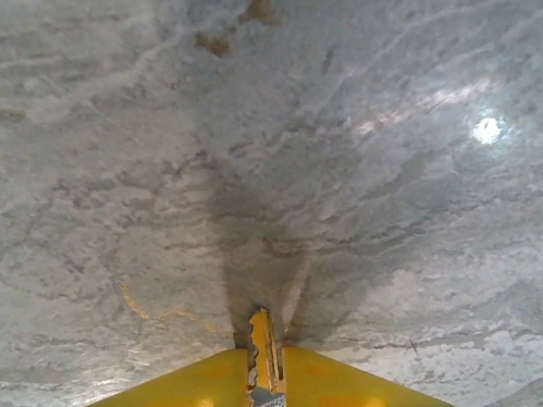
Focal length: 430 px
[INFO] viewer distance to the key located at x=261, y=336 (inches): 3.3
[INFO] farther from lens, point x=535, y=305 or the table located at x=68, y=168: point x=535, y=305
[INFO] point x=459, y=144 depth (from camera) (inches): 2.7
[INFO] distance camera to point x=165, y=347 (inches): 3.4
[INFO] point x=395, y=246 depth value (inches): 3.1
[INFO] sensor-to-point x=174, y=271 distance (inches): 3.0
